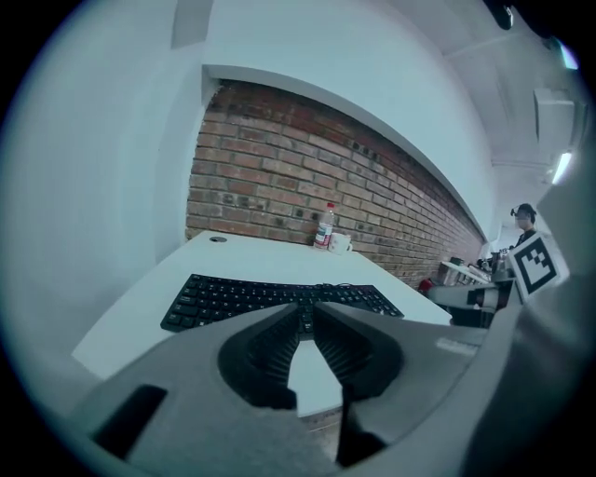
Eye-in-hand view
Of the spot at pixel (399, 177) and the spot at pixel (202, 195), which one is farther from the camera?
spot at pixel (399, 177)
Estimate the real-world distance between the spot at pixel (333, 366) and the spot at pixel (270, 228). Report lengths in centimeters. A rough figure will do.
59
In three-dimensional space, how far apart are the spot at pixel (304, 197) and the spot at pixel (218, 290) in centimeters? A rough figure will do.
53
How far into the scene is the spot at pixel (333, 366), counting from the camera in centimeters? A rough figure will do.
8
